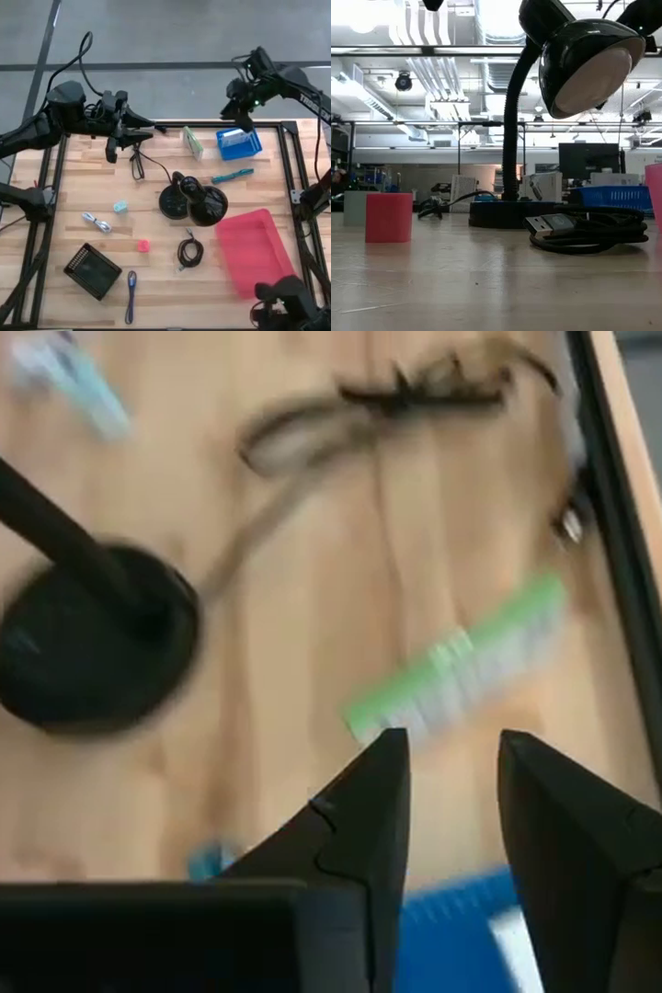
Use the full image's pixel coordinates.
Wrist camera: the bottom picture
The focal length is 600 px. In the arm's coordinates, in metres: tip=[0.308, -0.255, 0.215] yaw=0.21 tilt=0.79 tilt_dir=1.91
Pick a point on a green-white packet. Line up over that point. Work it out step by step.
Green-white packet: pixel (455, 662)
Going straight down, the gripper lands at: (485, 868)
Gap right in the picture ≈ -0.009 m
Gap up in the picture ≈ 0.079 m
Picture right, in the arm's axes = (cos(yaw), sin(yaw)) = (cos(0.21), sin(0.21)) = (0.978, 0.208)
Picture up, in the arm's axes = (-sin(yaw), cos(yaw)) = (-0.208, 0.978)
Move = gap right * picture right + gap up * picture up = -0.009 * (0.978, 0.208) + 0.079 * (-0.208, 0.978) = (-0.025, 0.075) m
Goal = tip + move = (0.308, -0.255) + (-0.025, 0.075) = (0.283, -0.180) m
Length of the move = sqrt((-0.025)^2 + 0.075^2) = 0.079 m
Lined up before the move (within 0.02 m)? 0.079 >= 0.02, so no
